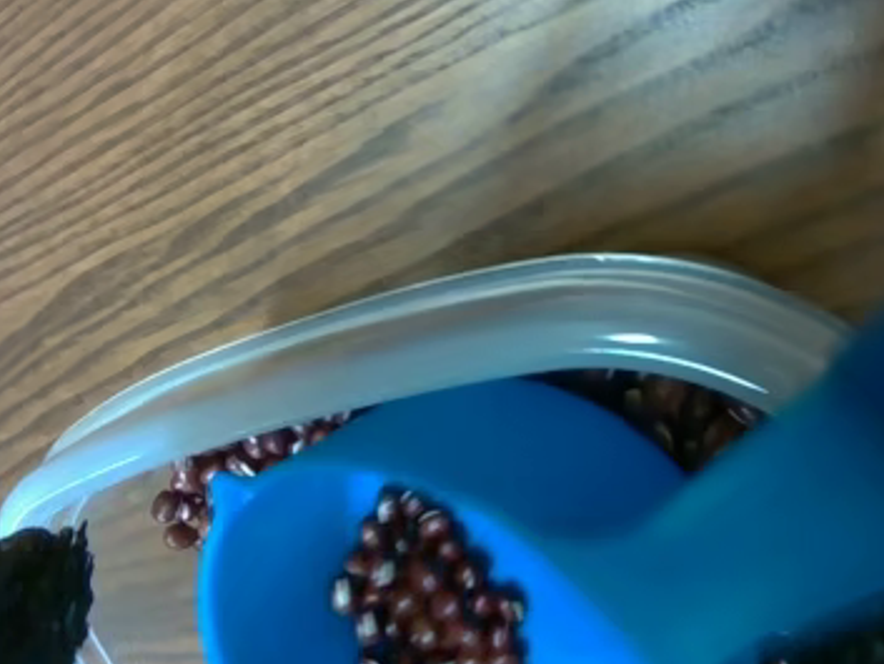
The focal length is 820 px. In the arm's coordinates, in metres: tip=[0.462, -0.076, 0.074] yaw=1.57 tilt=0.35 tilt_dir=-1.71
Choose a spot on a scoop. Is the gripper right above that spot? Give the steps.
Scoop: pixel (667, 567)
Where the gripper would land: (482, 524)
Gap right in the picture: about 0.023 m
Gap up in the picture: about 0.008 m (measured parallel to the ground, though from here the point appears below the landing spot)
Picture right, in the arm's axes = (cos(yaw), sin(yaw)) = (cos(1.57), sin(1.57)) = (0.001, 1.000)
Picture up, in the arm's axes = (-sin(yaw), cos(yaw)) = (-1.000, 0.001)
Move = gap right * picture right + gap up * picture up = 0.023 * (0.001, 1.000) + 0.008 * (-1.000, 0.001) = (-0.008, 0.023) m
Goal = tip + move = (0.462, -0.076) + (-0.008, 0.023) = (0.454, -0.053) m
Distance to move = sqrt((-0.008)^2 + 0.023^2) = 0.024 m
Lined up (within 0.02 m)? 0.024 >= 0.02, so no
